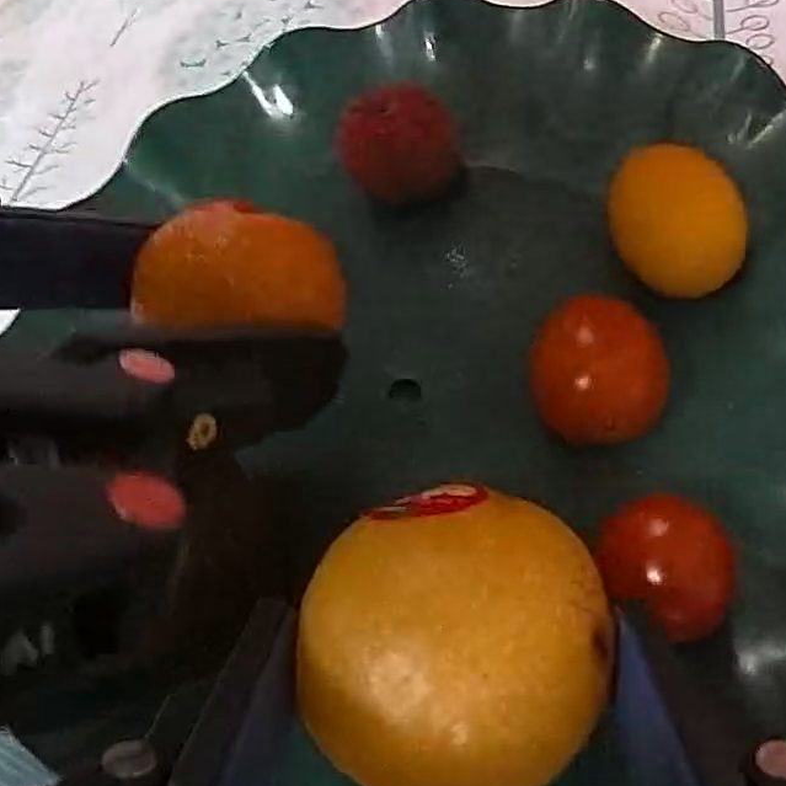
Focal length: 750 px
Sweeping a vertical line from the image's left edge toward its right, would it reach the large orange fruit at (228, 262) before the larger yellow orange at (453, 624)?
yes
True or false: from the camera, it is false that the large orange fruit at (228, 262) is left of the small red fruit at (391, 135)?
false
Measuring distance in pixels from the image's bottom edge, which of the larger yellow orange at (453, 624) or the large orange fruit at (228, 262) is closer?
the larger yellow orange
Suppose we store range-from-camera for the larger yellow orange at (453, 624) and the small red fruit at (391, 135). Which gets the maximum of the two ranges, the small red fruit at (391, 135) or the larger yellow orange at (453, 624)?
the small red fruit
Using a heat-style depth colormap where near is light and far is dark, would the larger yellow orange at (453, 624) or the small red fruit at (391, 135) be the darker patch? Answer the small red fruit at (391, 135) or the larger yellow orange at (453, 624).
the small red fruit
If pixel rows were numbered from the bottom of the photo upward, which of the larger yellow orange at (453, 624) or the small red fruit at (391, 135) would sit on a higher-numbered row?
the small red fruit
